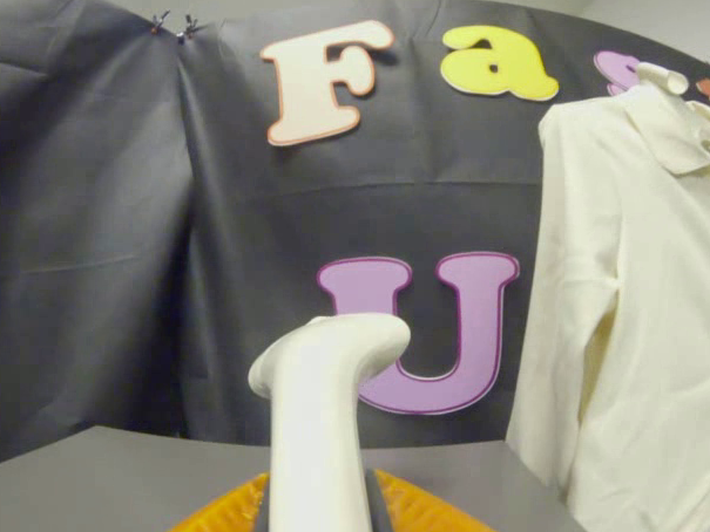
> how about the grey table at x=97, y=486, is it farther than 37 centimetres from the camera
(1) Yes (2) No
2
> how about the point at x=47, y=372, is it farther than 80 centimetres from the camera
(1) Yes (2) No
2
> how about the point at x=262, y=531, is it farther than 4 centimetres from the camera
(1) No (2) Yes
2
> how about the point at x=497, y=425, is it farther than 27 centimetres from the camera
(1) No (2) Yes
2
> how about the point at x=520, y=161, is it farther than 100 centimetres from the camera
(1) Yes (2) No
2
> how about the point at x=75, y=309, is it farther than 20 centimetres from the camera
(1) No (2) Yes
2
